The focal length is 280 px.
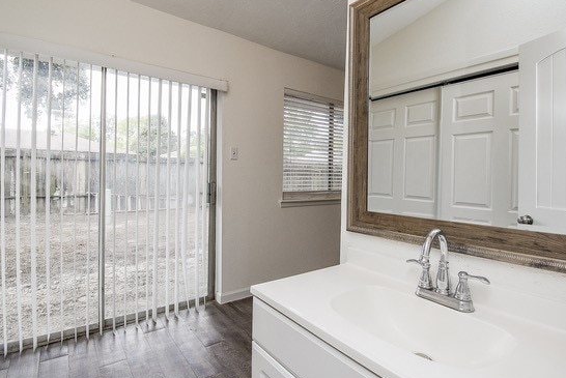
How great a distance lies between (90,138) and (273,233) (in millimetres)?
1696

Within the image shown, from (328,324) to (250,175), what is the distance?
1.97 m

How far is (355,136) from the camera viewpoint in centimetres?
121

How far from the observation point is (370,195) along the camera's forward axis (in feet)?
3.83

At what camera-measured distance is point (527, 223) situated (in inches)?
31.2

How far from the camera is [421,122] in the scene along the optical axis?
3.46 feet

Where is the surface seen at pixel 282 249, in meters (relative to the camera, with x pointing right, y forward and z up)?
(-0.01, 2.84, -0.60)

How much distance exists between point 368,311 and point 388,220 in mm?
339

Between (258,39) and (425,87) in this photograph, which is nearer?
(425,87)

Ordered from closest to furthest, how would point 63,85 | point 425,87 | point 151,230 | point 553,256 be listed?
point 553,256 → point 425,87 → point 63,85 → point 151,230

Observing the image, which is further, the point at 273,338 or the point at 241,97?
the point at 241,97

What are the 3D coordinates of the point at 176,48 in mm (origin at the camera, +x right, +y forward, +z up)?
(-825, 2122, 1092)

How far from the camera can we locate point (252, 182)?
2.60 m

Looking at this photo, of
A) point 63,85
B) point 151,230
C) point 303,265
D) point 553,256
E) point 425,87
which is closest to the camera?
point 553,256

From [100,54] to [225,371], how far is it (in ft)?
6.96

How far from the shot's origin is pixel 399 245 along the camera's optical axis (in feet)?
3.50

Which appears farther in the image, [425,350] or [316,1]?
[316,1]

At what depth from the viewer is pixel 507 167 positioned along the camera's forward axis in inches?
33.0

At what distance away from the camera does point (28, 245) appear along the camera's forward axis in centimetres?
168

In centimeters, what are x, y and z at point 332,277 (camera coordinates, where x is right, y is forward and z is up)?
(18, 108, -33)

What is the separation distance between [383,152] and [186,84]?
1.70m

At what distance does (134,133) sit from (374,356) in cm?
200

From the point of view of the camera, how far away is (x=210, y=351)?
1.82m
